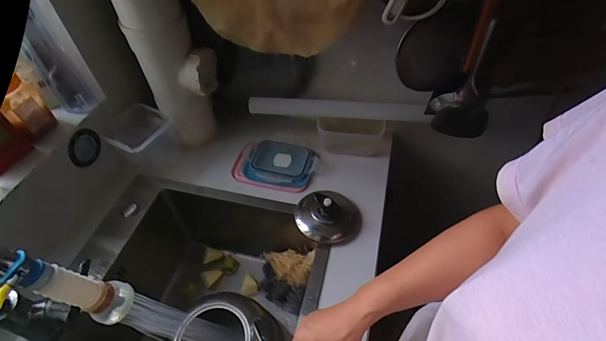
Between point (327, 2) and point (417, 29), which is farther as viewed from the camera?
point (417, 29)

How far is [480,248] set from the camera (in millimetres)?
385

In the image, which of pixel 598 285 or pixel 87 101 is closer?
pixel 598 285

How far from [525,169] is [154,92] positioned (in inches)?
26.45

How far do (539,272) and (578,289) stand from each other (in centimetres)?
2.9

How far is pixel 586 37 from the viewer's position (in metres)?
0.528

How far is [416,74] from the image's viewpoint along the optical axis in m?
0.578

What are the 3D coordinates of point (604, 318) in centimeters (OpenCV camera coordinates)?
(15.6, 7.7, 17.5)

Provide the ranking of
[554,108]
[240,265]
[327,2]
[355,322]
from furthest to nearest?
[240,265]
[554,108]
[327,2]
[355,322]

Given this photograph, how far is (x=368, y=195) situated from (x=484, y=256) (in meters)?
0.323

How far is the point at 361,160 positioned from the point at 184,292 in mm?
519

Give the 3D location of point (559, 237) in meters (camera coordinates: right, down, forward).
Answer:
(0.167, 0.043, 0.220)

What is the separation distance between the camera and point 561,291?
0.668 feet

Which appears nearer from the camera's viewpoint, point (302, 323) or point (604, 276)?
point (604, 276)

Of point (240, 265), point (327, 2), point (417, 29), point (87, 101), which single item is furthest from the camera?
point (240, 265)

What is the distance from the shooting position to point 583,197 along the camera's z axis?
0.215 meters

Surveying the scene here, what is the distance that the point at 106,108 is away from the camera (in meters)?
0.697

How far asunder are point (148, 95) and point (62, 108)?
0.159 meters

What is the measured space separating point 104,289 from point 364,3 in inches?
20.11

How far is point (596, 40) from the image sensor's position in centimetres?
53.2

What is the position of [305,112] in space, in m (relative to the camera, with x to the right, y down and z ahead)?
(0.005, -0.128, 0.749)

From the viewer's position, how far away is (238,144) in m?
0.817

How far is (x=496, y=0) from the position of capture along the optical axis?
0.477 metres
